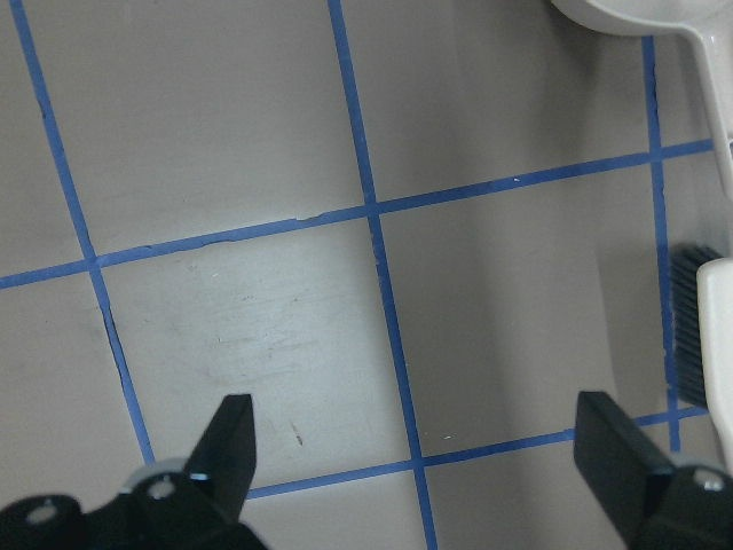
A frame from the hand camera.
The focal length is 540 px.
Q: which one closer to camera, the spot at pixel x=16, y=516 or the spot at pixel x=149, y=437?
Options: the spot at pixel x=149, y=437 | the spot at pixel x=16, y=516
A: the spot at pixel x=16, y=516
Q: Work out how far the spot at pixel x=545, y=352 is from the camera's viewpoint.
Options: 1020 millimeters | 476 millimeters
A: 476 millimeters
Q: Based on this photo, what's the distance between the spot at pixel x=209, y=130 and the spot at pixel x=16, y=516?
Options: 381 millimeters | 200 millimeters
A: 381 millimeters
Q: What's the depth of the spot at pixel x=209, y=130 in this frame?
Options: 1311 millimeters | 752 millimeters | 2286 millimeters | 431 millimeters
A: 431 millimeters
Q: Depth of the spot at pixel x=378, y=193 from the viewer?
Options: 445 millimeters | 267 millimeters
A: 445 millimeters
Q: How far apart are the spot at pixel x=325, y=424 and the spot at pixel x=149, y=437 in real space, point to point?
Options: 61 millimeters | 159 millimeters | 98 millimeters
A: 159 millimeters
Q: What's the depth to the spot at pixel x=321, y=81?
Options: 426 millimeters | 275 millimeters
A: 426 millimeters
